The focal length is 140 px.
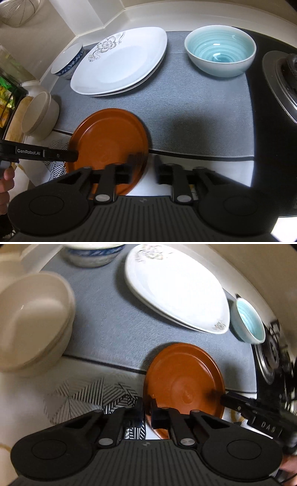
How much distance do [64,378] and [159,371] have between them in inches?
4.37

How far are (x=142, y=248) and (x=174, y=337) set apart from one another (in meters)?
0.178

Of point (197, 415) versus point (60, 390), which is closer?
point (197, 415)

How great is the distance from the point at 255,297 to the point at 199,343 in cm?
47.8

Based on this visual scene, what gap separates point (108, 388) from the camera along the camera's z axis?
0.485 feet

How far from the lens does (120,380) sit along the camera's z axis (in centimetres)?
15.4

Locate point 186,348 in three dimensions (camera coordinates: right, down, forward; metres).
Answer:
(0.055, -0.027, 0.184)

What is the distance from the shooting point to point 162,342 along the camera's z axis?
185mm

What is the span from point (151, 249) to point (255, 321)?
31.1 cm

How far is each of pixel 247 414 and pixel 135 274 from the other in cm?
25.0

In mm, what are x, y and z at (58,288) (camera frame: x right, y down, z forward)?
(-93, -85, 108)

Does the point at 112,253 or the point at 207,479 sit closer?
the point at 207,479

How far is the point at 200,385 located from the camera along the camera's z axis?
191mm

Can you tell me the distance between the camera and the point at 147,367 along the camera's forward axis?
16.9 centimetres

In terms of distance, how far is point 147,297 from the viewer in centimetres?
15.8

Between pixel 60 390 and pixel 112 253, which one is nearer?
pixel 60 390

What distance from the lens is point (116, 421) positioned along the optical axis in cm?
8.1

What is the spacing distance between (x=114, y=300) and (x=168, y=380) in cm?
12.8

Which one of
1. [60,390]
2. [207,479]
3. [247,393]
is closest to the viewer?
[207,479]

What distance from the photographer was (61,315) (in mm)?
134

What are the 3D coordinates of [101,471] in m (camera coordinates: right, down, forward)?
(-0.017, 0.038, 0.039)

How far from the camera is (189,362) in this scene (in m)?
0.189

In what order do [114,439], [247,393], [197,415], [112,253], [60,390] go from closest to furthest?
[114,439] → [197,415] → [60,390] → [112,253] → [247,393]
